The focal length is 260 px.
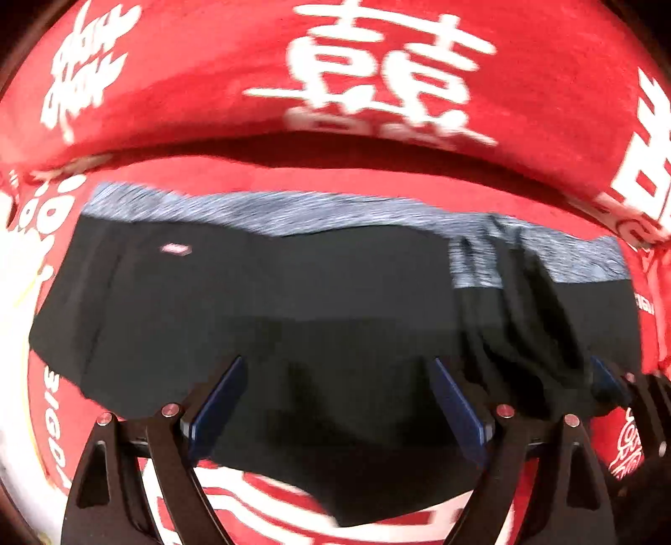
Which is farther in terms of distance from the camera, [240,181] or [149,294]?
[240,181]

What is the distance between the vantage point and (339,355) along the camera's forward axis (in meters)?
0.185

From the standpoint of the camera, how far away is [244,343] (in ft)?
0.620

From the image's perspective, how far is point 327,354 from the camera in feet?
0.611

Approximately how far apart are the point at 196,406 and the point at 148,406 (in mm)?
157

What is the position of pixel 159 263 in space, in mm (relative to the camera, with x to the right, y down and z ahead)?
(-167, -18, 204)

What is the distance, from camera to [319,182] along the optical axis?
0.848ft

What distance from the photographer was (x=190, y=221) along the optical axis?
0.732 feet

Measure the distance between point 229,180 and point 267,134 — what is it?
69mm

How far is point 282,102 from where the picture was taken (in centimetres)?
19.8

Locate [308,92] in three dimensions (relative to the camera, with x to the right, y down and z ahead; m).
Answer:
(-0.026, -0.174, 0.191)

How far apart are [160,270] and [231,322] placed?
9.1 cm

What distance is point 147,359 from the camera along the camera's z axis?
173mm

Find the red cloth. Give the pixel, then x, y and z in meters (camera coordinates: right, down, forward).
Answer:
(218, 109), at (-0.120, -0.177, 0.201)

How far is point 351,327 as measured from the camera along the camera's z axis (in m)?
0.192

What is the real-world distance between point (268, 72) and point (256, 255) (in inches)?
6.94
